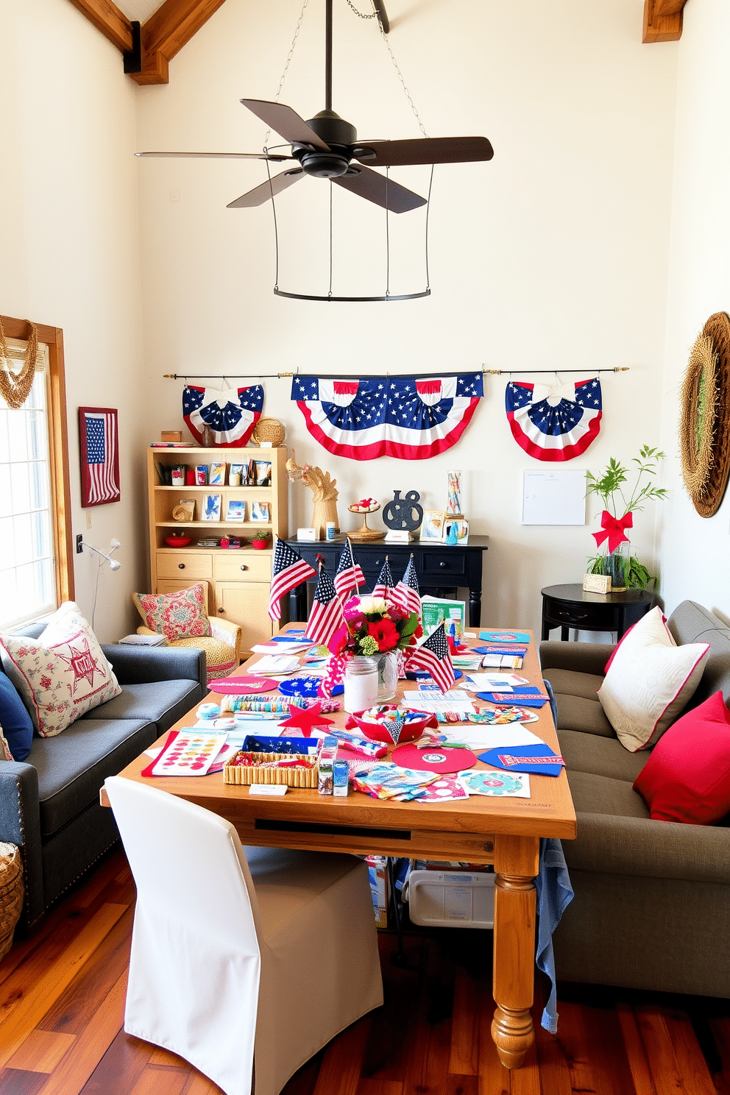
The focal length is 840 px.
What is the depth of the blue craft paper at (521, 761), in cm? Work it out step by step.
Endpoints: (480, 754), (564, 764)
True size ≈ 23.2 cm
Apparent size = √((564 - 480)² + (764 - 754)²) = 85 px
Distance = focal length × true size / apparent size = 840 × 23.2 / 85 = 229.3 cm
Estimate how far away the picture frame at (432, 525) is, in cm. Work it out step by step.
Endpoints: (432, 509), (432, 542)
True size ≈ 20.2 cm
Apparent size = 542 - 509 = 33 px
Distance = focal length × true size / apparent size = 840 × 20.2 / 33 = 514.2 cm
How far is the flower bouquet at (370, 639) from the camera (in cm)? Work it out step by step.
Endpoints: (319, 693), (421, 629)
True size ≈ 36.4 cm
Apparent size = √((421 - 319)² + (693 - 629)²) = 120 px
Distance = focal length × true size / apparent size = 840 × 36.4 / 120 = 254.8 cm
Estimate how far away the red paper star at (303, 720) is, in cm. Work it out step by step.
Endpoints: (281, 723), (332, 723)
True size ≈ 14.9 cm
Apparent size = 332 - 281 = 51 px
Distance = focal length × true size / apparent size = 840 × 14.9 / 51 = 245.4 cm
